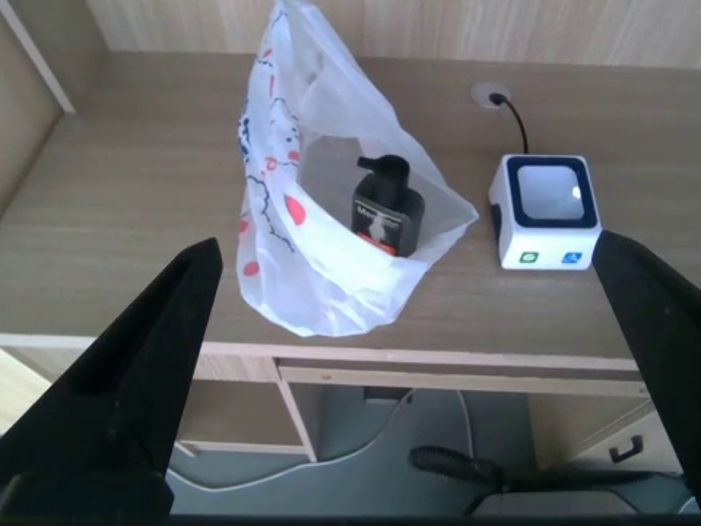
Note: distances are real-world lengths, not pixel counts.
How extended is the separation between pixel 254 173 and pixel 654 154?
51.5 cm

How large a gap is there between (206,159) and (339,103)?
0.18 meters

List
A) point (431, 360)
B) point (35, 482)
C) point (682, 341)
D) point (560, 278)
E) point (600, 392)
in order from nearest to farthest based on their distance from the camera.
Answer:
1. point (35, 482)
2. point (682, 341)
3. point (431, 360)
4. point (560, 278)
5. point (600, 392)

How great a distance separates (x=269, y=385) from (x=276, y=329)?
622 mm

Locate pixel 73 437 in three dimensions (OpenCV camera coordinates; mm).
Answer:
(-41, 26, 72)

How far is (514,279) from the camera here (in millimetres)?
515

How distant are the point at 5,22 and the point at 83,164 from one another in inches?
6.85

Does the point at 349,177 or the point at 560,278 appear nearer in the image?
the point at 560,278

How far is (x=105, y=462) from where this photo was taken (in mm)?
75

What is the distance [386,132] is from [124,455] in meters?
0.53

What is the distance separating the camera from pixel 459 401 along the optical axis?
1.17 meters

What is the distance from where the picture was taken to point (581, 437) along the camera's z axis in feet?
2.83

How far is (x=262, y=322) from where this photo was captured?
0.48 meters

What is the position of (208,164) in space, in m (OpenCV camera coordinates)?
(-0.179, -0.123, 0.611)

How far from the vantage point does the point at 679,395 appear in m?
0.09

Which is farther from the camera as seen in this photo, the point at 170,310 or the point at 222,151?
the point at 222,151

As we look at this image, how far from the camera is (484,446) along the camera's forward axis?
1097 mm

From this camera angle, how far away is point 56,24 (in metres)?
0.62

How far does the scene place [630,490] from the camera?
3.294ft

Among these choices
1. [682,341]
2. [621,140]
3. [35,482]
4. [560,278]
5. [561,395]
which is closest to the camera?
[35,482]

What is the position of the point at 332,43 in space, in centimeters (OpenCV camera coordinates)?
(-2.2, -25.1, 55.7)

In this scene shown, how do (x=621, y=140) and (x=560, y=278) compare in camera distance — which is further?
(x=621, y=140)

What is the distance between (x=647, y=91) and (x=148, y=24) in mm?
730
